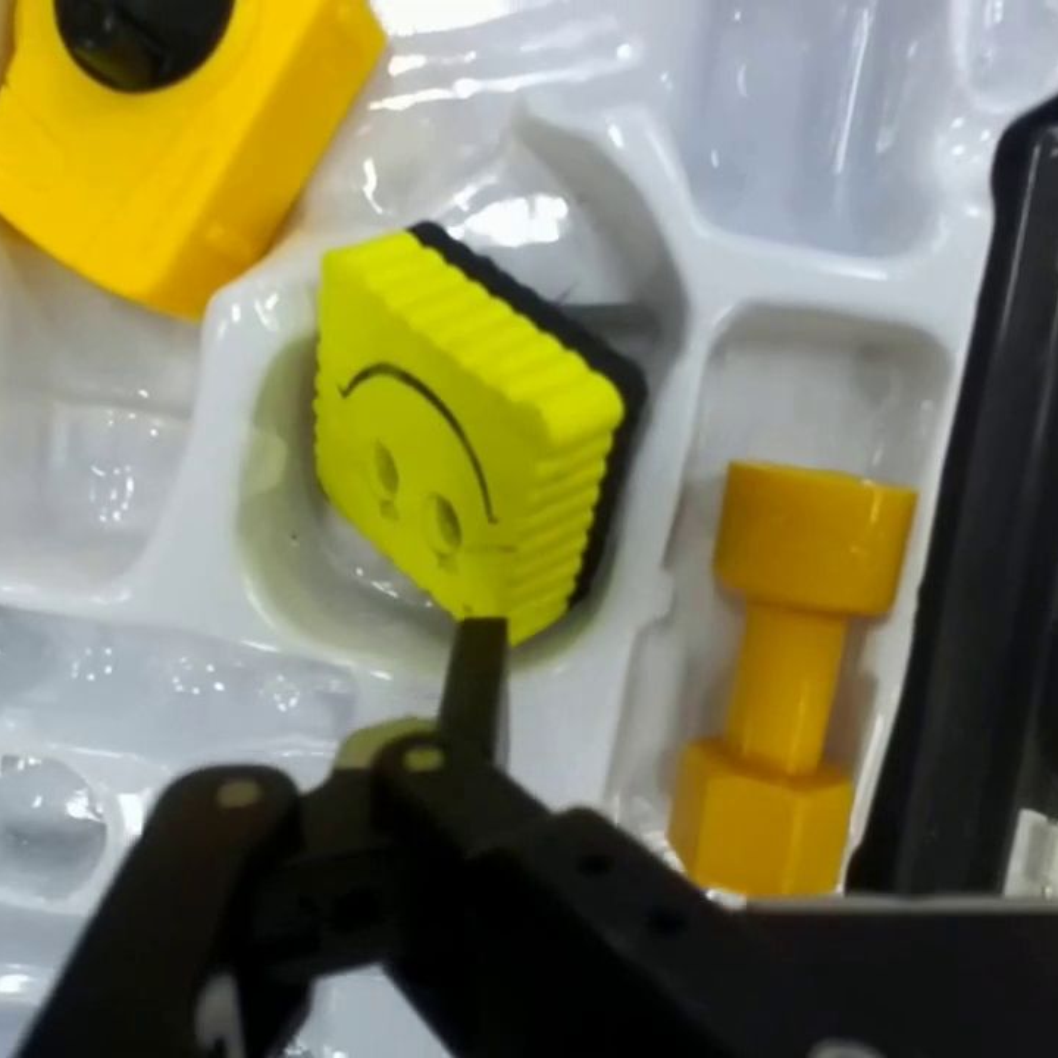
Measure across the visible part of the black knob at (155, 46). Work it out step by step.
Real size ≈ 2.2 cm
Edges: (66, 46), (216, 46)
Size in pixels = 216 - 66 = 150 px
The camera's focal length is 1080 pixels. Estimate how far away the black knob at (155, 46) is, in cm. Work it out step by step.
Depth = focal length * real size / size in pixels = 1080 * 2.2 / 150 = 15.8 cm
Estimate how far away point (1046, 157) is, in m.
0.173
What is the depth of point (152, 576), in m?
0.173
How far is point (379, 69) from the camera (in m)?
0.174
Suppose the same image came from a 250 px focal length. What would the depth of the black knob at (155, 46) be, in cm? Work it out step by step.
Depth = focal length * real size / size in pixels = 250 * 2.2 / 150 = 3.7 cm
